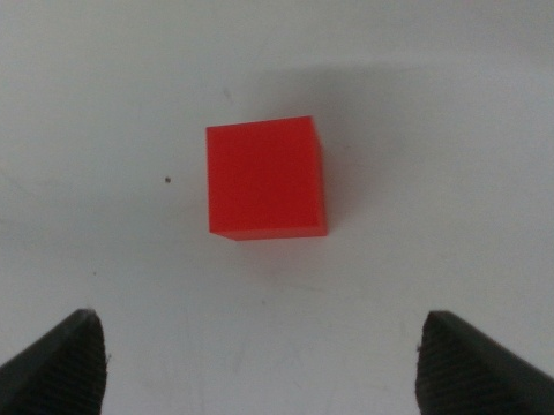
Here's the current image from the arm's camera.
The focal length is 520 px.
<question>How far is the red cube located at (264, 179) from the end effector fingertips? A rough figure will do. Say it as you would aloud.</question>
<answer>Twelve centimetres.</answer>
